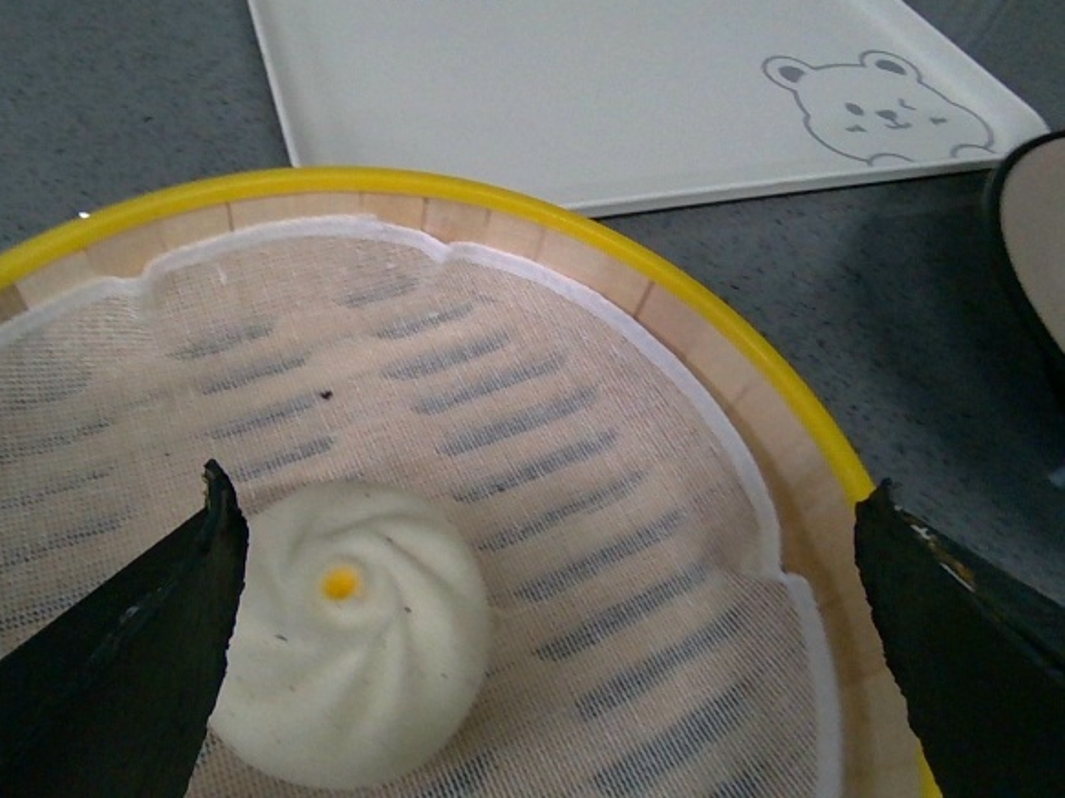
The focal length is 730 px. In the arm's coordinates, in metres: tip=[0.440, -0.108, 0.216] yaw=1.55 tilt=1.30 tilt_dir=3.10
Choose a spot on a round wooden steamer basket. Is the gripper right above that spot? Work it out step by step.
Round wooden steamer basket: pixel (815, 476)
Spot straight below the gripper: (489, 707)
Error right in the image ≈ 0.072 m
Error up in the image ≈ 0.043 m
Image right, in the arm's axes = (cos(yaw), sin(yaw)) = (cos(1.55), sin(1.55)) = (0.021, 1.000)
Image up, in the arm's axes = (-sin(yaw), cos(yaw)) = (-1.000, 0.021)
Move = error right * image right + error up * image up = 0.072 * (0.021, 1.000) + 0.043 * (-1.000, 0.021) = (-0.041, 0.073) m
New position = tip + move = (0.440, -0.108) + (-0.041, 0.073) = (0.399, -0.035) m
Distance to move = sqrt((-0.041)^2 + 0.073^2) = 0.084 m
Lined up (within 0.02 m)? 0.084 >= 0.02, so no
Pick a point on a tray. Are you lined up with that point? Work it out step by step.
Tray: pixel (403, 21)
Spot straight below the gripper: (489, 707)
Error right in the image ≈ -0.043 m
Error up in the image ≈ 0.321 m
Image right, in the arm's axes = (cos(yaw), sin(yaw)) = (cos(1.55), sin(1.55)) = (0.021, 1.000)
Image up, in the arm's axes = (-sin(yaw), cos(yaw)) = (-1.000, 0.021)
Move = error right * image right + error up * image up = -0.043 * (0.021, 1.000) + 0.321 * (-1.000, 0.021) = (-0.322, -0.036) m
New position = tip + move = (0.440, -0.108) + (-0.322, -0.036) = (0.118, -0.144) m
Distance to move = sqrt((-0.322)^2 + (-0.036)^2) = 0.324 m
Lined up (within 0.02 m)? 0.324 >= 0.02, so no
